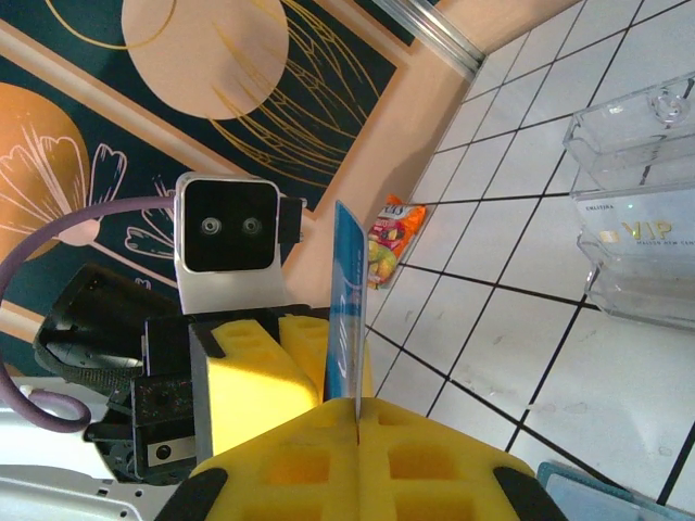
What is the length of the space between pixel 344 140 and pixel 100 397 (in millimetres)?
590

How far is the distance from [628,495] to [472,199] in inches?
14.34

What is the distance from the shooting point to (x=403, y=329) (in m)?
0.516

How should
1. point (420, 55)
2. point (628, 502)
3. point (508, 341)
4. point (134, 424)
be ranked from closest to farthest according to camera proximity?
point (134, 424)
point (628, 502)
point (508, 341)
point (420, 55)

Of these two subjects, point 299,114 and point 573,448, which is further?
point 299,114

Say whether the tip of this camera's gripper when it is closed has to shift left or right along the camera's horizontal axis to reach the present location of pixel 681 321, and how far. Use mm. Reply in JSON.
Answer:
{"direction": "right", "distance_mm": 194}

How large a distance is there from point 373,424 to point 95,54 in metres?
0.748

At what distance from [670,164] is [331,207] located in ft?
1.704

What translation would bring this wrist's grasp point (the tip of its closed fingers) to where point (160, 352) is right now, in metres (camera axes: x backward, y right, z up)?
(-0.083, -0.079, -0.002)

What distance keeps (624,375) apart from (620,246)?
0.080 metres

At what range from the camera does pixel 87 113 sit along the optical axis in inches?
24.80

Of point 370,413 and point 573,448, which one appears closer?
point 370,413

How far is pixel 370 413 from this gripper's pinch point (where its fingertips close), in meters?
0.013

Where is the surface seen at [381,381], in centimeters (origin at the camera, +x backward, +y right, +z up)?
(-50.0, 4.0, -13.6)

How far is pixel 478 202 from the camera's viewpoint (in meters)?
0.516

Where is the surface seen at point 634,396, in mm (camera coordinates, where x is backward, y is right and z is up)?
(-252, 171, -78)

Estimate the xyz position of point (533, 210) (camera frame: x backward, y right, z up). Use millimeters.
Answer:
(-418, 183, 54)

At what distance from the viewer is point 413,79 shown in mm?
782

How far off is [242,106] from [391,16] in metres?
0.315

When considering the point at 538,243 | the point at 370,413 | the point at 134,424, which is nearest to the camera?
the point at 370,413

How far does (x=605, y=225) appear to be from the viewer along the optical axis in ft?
0.852

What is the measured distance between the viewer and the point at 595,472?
0.249 m

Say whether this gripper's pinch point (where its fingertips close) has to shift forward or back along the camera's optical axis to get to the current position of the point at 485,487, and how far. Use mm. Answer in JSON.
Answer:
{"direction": "back", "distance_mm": 36}

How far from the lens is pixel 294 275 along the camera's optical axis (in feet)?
2.443

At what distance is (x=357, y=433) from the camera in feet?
0.242

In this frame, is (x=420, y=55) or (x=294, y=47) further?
(x=420, y=55)

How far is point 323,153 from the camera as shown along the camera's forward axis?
74.4 centimetres
